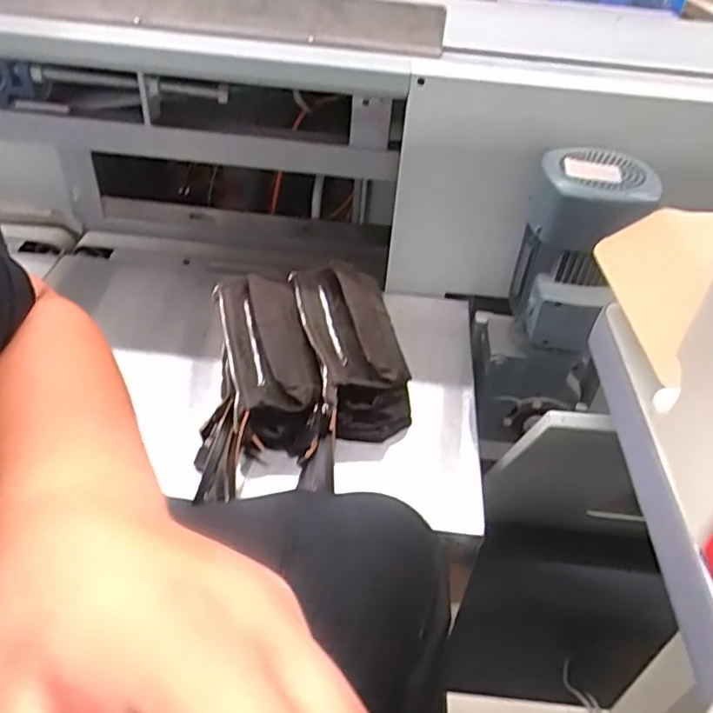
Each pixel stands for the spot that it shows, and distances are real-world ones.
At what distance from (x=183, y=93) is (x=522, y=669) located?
1179mm

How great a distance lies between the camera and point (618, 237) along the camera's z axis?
61.6 centimetres

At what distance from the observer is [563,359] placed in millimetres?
930

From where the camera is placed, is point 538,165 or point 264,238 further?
point 264,238

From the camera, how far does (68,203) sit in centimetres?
150.8

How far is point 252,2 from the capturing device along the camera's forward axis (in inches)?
35.18

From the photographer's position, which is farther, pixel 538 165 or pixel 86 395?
pixel 538 165

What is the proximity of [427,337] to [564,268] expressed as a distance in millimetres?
229

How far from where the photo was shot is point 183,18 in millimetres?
895

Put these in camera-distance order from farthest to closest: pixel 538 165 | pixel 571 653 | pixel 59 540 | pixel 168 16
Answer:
pixel 571 653 → pixel 168 16 → pixel 538 165 → pixel 59 540

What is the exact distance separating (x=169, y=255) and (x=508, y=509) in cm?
98.5

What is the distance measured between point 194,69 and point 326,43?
0.621 feet

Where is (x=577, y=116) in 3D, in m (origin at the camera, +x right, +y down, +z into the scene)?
(0.310, -0.335, 0.866)

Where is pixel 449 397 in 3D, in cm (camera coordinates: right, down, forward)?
(13.1, 5.8, 86.7)

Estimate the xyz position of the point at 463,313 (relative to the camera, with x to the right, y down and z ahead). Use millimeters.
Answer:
(169, -68, 979)

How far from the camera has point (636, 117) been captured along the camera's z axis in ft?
2.90

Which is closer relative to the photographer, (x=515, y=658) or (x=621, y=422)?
(x=621, y=422)

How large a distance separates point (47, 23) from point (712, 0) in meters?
1.58

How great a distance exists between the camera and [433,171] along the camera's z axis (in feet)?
3.15

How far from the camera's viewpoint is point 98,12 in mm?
903

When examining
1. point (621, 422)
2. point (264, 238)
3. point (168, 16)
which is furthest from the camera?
point (264, 238)

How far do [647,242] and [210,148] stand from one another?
0.69 meters

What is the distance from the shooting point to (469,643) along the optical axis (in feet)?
4.00
